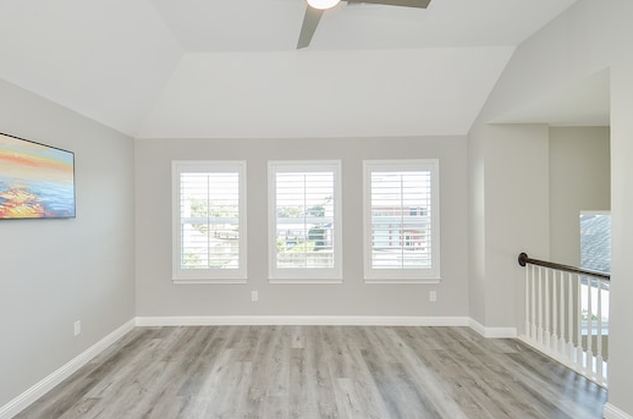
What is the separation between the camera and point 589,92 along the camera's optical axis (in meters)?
3.05

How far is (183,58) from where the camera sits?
359 cm

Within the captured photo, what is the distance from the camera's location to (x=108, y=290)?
3716 mm

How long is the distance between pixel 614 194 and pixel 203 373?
3532 millimetres

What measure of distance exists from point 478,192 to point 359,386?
2.72 m

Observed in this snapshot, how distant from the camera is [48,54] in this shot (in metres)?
2.48

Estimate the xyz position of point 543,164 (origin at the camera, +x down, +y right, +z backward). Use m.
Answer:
(-0.51, 2.59, -4.10)

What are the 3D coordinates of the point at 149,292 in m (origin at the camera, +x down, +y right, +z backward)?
(1.11, -2.22, -4.41)

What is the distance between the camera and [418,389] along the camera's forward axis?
9.39 ft

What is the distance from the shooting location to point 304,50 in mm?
3571

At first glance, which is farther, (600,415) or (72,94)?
(72,94)

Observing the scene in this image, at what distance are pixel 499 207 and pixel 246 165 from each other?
3.12m

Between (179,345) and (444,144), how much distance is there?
4.08m

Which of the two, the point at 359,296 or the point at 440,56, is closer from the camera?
the point at 440,56

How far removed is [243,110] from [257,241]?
167cm

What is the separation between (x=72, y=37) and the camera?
251 centimetres

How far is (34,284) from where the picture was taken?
103 inches

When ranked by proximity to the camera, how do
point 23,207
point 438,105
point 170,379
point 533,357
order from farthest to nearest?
point 438,105 > point 533,357 > point 170,379 > point 23,207

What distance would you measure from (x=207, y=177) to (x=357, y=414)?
3305mm

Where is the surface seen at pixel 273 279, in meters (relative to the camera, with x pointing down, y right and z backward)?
(0.93, -0.58, -4.50)

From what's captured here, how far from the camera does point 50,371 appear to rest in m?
2.74

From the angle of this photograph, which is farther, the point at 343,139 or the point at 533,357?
the point at 343,139

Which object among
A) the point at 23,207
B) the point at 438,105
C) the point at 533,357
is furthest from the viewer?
the point at 438,105
